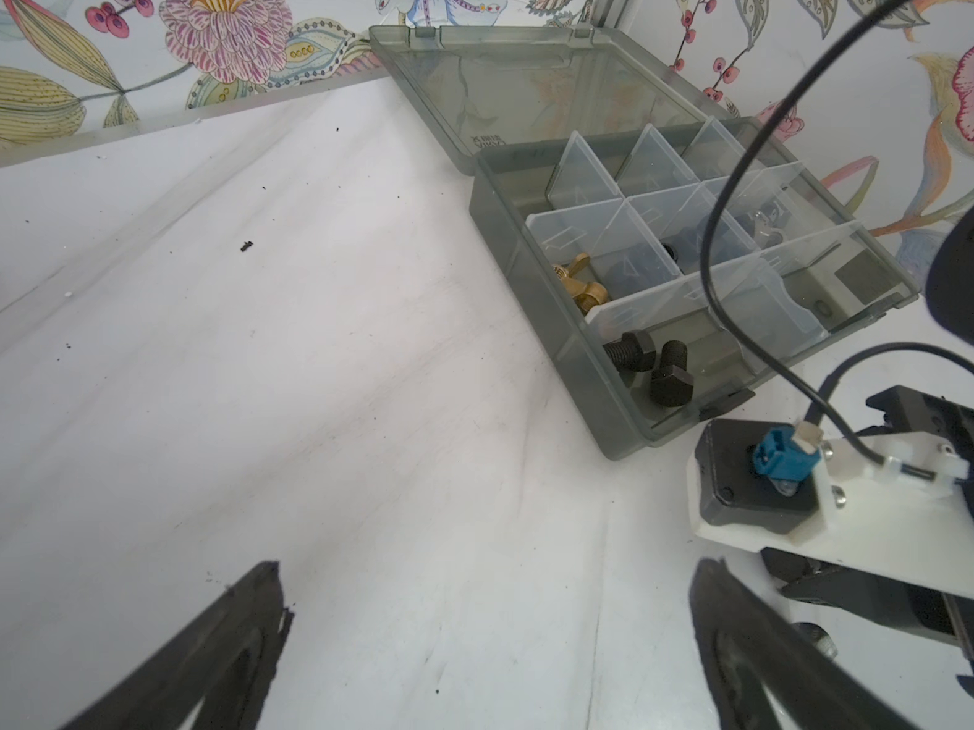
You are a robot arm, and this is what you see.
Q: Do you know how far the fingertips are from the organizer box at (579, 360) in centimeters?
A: 14.7
